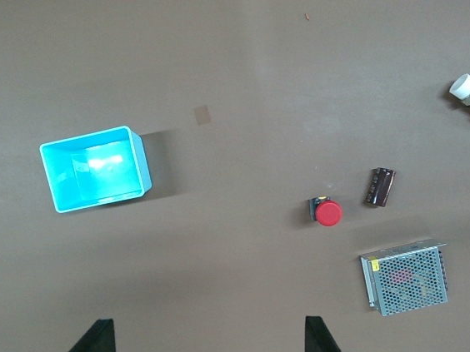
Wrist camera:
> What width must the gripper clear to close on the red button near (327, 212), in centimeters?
3.9
